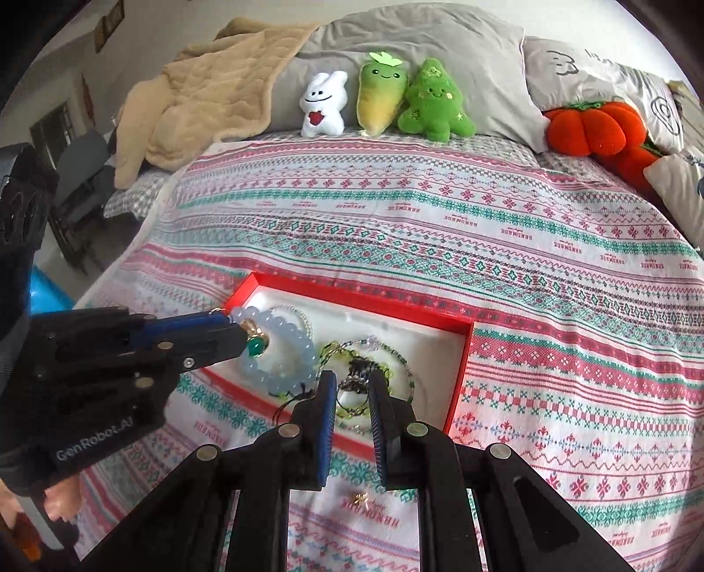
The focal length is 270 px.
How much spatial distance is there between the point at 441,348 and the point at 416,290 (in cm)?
8.0

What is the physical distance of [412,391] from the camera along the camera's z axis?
0.513 ft

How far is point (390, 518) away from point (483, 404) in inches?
4.03

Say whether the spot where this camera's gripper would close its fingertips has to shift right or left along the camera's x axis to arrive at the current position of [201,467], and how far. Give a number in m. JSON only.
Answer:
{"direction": "left", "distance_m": 0.044}

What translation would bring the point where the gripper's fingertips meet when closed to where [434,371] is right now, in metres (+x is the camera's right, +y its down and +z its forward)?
(0.049, 0.001, 0.031)

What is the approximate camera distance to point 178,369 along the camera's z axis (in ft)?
0.319

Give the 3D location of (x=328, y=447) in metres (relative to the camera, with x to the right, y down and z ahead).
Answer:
(-0.008, 0.043, 0.078)

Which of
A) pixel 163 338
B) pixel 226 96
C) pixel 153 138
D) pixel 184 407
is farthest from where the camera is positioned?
pixel 153 138

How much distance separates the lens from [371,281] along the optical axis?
248 mm

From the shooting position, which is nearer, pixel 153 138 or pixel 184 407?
pixel 184 407

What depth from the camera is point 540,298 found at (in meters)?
0.215

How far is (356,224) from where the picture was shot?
301 millimetres

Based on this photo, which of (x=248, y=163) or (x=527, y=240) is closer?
(x=527, y=240)

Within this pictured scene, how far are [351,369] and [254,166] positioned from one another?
17.76 inches

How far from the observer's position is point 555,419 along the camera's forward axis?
146mm

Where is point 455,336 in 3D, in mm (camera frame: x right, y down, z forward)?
(66, 17, 165)

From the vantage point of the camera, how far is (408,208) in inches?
12.12

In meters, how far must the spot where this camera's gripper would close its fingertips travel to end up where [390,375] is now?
0.043

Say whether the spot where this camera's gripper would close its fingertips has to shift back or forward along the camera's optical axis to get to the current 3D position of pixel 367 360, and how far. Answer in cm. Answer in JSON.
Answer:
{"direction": "forward", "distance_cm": 3.9}

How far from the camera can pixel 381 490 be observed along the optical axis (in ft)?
0.480

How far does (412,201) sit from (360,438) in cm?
27.6

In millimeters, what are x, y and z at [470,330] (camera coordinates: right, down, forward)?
(70, 13, 153)

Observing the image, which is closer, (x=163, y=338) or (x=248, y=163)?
(x=163, y=338)

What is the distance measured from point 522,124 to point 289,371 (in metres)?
0.731

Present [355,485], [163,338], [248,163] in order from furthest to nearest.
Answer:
[248,163] → [355,485] → [163,338]

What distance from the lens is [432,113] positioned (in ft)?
1.405

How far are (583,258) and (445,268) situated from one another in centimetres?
18.9
